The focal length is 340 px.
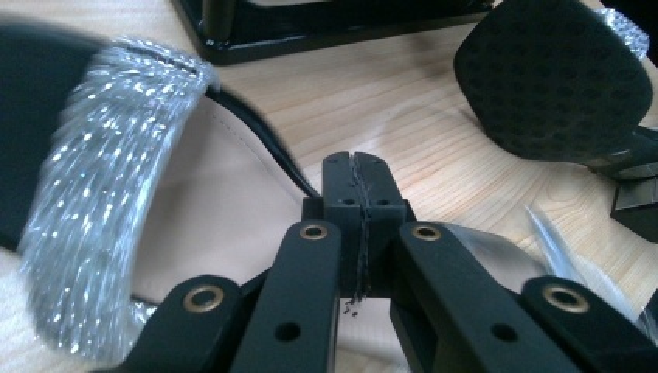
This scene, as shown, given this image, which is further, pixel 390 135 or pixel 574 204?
pixel 574 204

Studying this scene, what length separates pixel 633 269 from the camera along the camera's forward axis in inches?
10.03

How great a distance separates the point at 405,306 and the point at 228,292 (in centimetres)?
4.2

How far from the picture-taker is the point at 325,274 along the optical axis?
6.5 centimetres

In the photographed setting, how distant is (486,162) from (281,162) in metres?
0.152

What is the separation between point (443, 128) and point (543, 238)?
10.4cm

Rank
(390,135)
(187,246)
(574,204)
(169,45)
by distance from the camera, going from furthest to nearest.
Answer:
(574,204), (390,135), (169,45), (187,246)

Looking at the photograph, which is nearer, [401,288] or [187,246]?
[401,288]

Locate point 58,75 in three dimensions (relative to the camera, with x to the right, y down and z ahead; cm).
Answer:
(-11.9, -4.9, 14.7)

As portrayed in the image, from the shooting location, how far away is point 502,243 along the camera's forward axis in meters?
0.211

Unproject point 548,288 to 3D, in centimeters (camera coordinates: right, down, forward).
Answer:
(4.0, 1.9, 6.1)

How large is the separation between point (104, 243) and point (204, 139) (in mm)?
73

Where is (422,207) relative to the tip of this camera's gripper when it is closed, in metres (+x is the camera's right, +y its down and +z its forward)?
(0.047, 0.011, 0.093)

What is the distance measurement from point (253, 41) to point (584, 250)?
268 mm

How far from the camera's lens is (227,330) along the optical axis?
2.17 inches

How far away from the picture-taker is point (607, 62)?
17.5 centimetres

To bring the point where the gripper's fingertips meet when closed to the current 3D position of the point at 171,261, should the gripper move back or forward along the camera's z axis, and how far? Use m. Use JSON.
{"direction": "forward", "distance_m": 0.031}

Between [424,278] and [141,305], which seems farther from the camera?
[141,305]

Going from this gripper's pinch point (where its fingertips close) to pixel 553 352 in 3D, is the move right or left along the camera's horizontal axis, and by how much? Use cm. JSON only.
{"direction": "right", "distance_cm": 2.2}

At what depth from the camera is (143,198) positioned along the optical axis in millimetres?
110

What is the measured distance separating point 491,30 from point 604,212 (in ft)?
0.616

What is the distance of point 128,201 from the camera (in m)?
0.110

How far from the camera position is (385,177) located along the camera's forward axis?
0.327 ft

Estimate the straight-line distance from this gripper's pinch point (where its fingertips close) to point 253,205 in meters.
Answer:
0.073

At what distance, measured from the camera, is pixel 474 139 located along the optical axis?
0.806ft

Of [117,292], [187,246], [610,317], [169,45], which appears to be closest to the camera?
[610,317]

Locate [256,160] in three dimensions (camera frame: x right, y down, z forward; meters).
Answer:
(-0.037, -0.013, 0.175)
